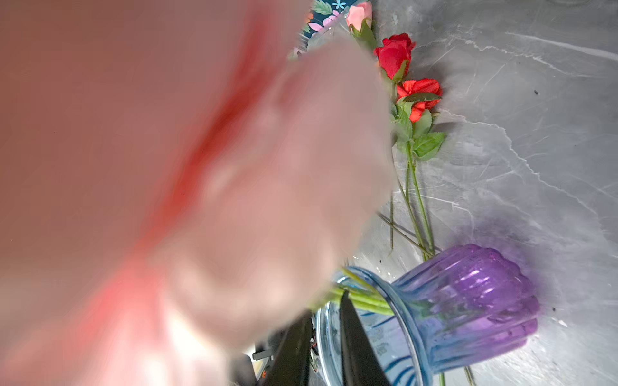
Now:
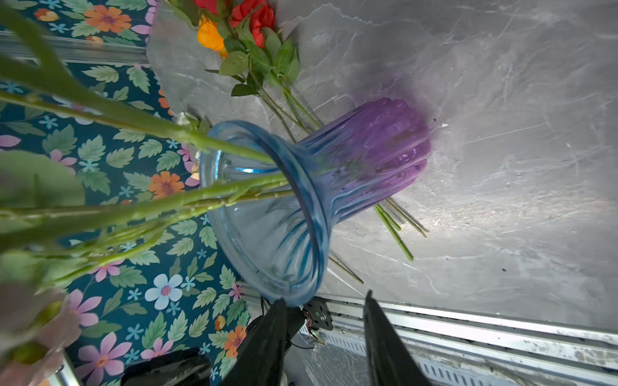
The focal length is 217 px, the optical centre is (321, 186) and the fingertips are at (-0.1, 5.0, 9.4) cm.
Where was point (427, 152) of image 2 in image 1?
[530, 333]
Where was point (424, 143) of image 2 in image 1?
[530, 321]
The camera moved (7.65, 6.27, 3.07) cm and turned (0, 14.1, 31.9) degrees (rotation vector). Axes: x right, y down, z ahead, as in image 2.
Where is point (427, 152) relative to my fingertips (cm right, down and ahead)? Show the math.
Same point in image 1: (530, 333)
Lens distortion: small, but non-square pixels can throw off triangulation
Estimated depth ≈ 25.0 cm
Right of the camera ≈ 12.1 cm
Down from the camera ≈ -3.7 cm
From the fingertips = (right, down, depth) - fingertips = (12.1, -3.7, 25.0) - (-0.1, 5.0, 9.4) = (12.2, -8.7, 15.6) cm
Between the fingers? no
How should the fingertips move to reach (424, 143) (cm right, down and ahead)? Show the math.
Same point in image 1: (530, 321)
Lens distortion: small, but non-square pixels can throw off triangulation
Estimated depth ≈ 24.6 cm
Right of the camera ≈ 11.6 cm
Down from the camera ≈ -4.6 cm
From the fingertips = (right, down, depth) - fingertips = (11.6, -4.6, 24.6) - (-0.1, 5.0, 9.4) = (11.7, -9.6, 15.2) cm
Between the fingers? no
